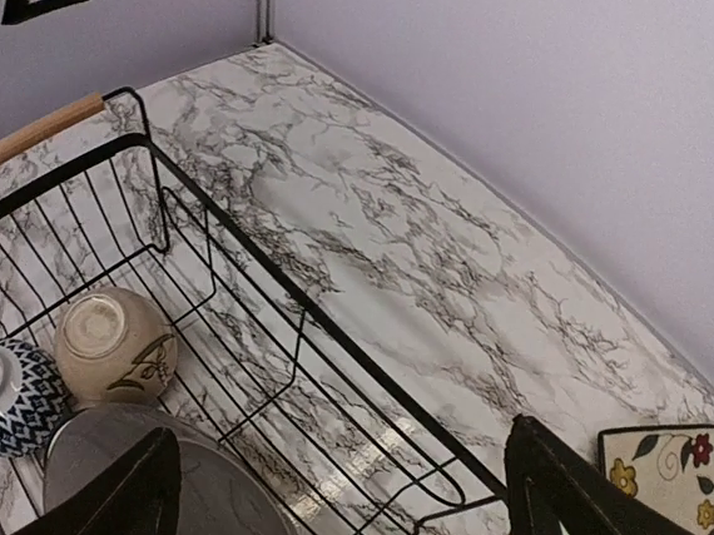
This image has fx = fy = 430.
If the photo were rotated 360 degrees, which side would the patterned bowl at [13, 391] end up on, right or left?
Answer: left
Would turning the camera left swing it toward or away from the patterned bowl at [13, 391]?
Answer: toward
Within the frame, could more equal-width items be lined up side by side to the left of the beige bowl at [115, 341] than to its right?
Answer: no
